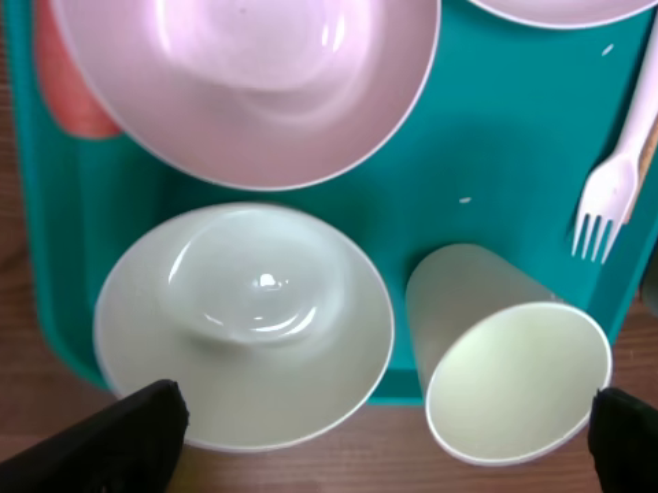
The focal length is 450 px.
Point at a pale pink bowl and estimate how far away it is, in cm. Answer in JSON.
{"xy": [258, 136], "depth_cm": 18.7}
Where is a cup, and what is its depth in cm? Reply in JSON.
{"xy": [514, 360], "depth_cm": 21.8}
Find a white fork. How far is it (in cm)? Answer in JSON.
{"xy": [612, 184], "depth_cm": 23.1}
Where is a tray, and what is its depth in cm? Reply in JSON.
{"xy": [502, 141], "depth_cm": 22.0}
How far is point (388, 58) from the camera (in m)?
0.175
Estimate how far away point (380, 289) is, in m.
0.184
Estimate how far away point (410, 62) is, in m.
0.161
